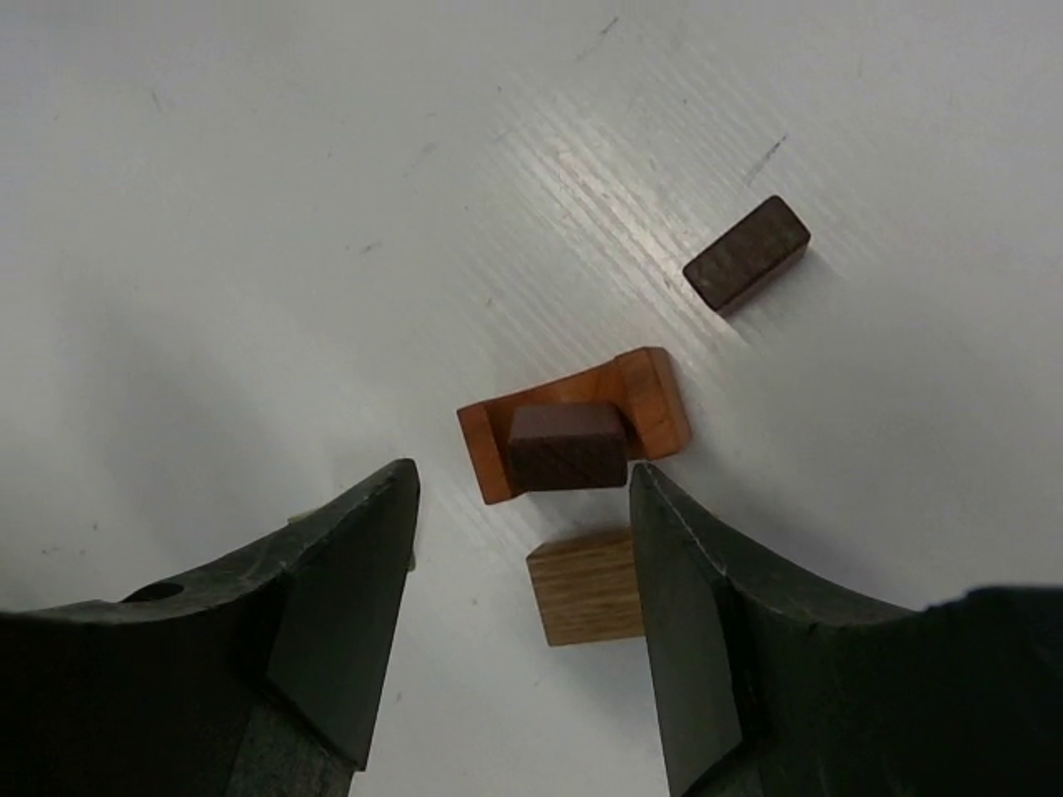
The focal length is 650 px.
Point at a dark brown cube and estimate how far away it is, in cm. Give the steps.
Pixel: (567, 447)
Edges: (508, 449), (624, 443)
Size in pixels = sqrt((624 - 508)^2 + (449 - 443)^2) = 116 px
Physical size ≈ 2.9 cm
Depth = focal length * physical size / size in pixels = 650 * 2.9 / 116 = 16.2 cm
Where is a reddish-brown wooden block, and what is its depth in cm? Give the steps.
Pixel: (585, 581)
Edges: (578, 541), (591, 641)
Size in pixels = sqrt((591 - 578)^2 + (641 - 541)^2) = 101 px
Physical size ≈ 3.1 cm
Depth = focal length * physical size / size in pixels = 650 * 3.1 / 101 = 20.0 cm
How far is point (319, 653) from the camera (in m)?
0.09
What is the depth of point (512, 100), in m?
0.21
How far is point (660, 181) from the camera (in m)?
0.20
